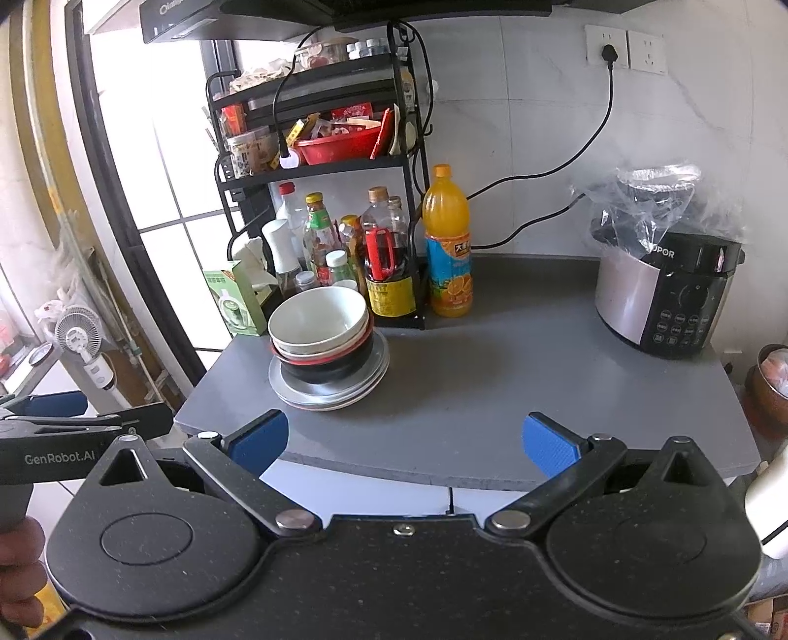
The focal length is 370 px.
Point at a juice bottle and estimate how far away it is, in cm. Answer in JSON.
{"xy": [447, 216], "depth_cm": 58.9}
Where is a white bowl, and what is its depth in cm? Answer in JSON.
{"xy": [313, 323], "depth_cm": 59.7}
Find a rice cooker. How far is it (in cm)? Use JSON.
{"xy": [660, 301], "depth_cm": 46.5}
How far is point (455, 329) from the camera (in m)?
0.69
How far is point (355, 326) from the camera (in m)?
0.52
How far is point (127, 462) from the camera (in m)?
0.07
